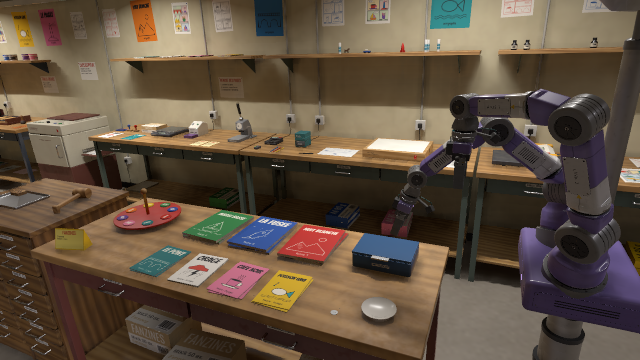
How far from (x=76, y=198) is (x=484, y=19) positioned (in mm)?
3029

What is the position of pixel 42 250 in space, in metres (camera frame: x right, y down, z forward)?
(-1.293, 0.329, 1.829)

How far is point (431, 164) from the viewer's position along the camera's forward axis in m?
1.341

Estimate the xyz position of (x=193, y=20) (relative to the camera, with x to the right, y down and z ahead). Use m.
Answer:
(-1.285, -1.620, 3.985)

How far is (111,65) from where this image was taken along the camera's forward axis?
4635 millimetres

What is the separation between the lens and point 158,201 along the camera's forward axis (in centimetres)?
235.5

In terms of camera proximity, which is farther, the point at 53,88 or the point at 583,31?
the point at 53,88

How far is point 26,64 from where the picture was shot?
17.212ft

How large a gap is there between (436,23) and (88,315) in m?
3.133

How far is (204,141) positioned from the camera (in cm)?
376.8

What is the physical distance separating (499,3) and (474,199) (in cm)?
156.4

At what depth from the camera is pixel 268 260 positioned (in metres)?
1.675

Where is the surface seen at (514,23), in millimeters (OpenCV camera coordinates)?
(1432, -1153, 2890)

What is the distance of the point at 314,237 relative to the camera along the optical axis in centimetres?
180.5

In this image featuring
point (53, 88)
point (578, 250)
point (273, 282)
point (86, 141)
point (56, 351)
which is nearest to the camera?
point (578, 250)

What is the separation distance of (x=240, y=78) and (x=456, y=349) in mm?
3080

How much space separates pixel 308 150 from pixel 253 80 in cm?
111.2

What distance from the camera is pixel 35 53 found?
5.104 metres

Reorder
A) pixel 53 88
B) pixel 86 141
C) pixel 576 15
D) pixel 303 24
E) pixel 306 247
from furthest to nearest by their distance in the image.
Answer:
pixel 53 88, pixel 86 141, pixel 303 24, pixel 576 15, pixel 306 247

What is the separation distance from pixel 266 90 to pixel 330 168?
1.269 m

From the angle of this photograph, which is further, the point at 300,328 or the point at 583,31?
the point at 583,31

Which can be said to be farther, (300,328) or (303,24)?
(303,24)

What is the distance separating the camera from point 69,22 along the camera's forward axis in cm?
468.5
